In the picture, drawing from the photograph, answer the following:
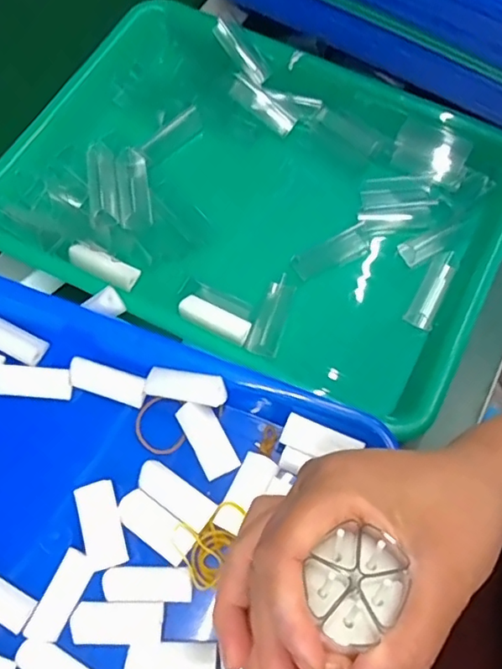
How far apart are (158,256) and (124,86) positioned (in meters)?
0.160

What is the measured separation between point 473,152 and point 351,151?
91mm

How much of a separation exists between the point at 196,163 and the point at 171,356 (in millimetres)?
164

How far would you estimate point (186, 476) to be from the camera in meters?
0.318

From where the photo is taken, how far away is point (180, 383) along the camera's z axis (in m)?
0.317

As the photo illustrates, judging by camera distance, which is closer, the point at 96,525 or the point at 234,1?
the point at 96,525

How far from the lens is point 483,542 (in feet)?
0.634

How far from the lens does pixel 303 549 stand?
0.609ft

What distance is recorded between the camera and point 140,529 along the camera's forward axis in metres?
0.302

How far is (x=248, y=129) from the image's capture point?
42.9 centimetres

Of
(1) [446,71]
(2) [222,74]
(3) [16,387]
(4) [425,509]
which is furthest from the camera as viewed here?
(2) [222,74]

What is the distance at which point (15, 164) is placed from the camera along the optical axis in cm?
39.8

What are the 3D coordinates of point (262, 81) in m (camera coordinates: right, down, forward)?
(0.009, -0.194, 0.439)

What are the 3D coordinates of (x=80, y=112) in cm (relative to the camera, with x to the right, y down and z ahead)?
(-13.0, -16.8, 43.5)

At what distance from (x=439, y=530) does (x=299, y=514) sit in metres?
0.051

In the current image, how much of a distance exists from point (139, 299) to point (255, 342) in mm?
78

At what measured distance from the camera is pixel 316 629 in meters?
0.177

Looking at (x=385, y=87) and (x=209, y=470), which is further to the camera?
(x=385, y=87)

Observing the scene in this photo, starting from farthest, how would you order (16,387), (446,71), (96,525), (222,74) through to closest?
1. (222,74)
2. (446,71)
3. (16,387)
4. (96,525)

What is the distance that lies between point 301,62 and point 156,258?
192 mm

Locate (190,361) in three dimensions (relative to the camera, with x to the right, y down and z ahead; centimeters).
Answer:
(-3.6, 1.6, 32.5)

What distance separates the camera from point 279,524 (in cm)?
19.2

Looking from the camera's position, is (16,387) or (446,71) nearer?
(16,387)
